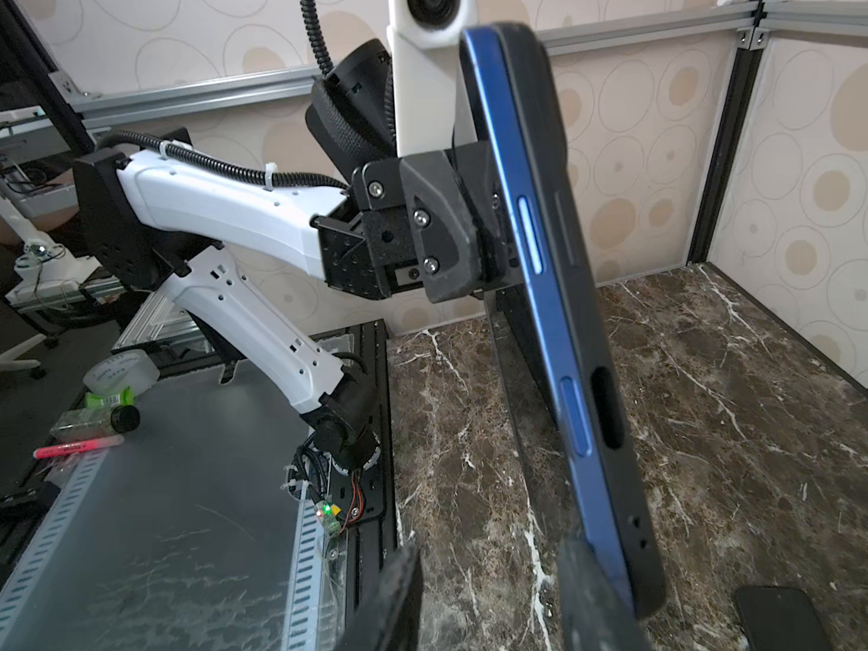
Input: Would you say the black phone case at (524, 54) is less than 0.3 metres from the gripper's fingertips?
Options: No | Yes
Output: Yes
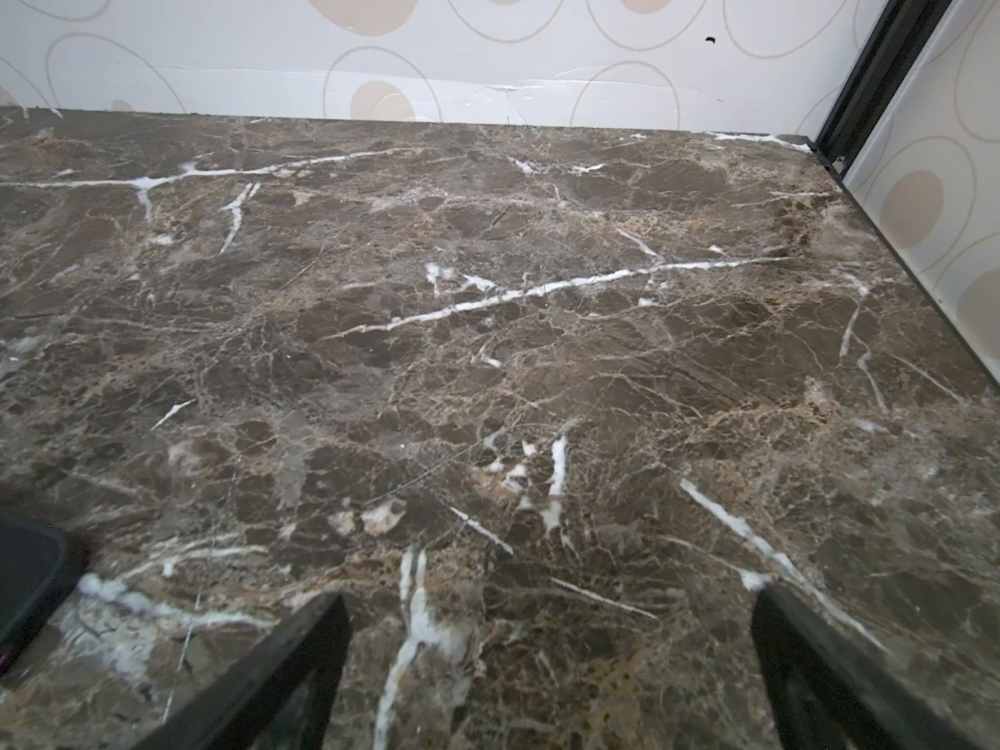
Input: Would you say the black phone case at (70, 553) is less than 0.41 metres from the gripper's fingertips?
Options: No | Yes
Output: Yes
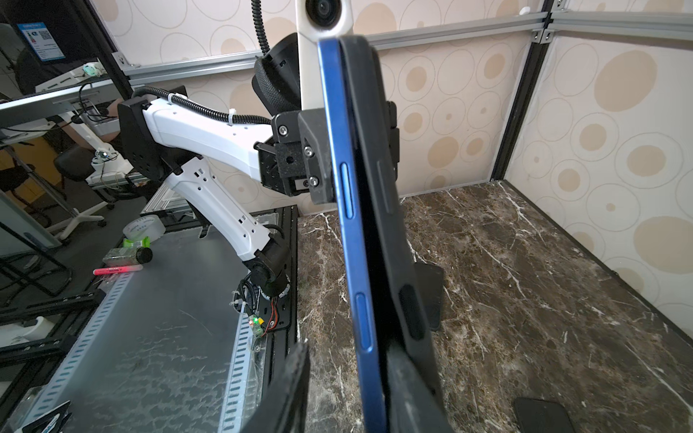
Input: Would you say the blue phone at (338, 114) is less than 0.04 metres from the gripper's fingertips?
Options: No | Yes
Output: No
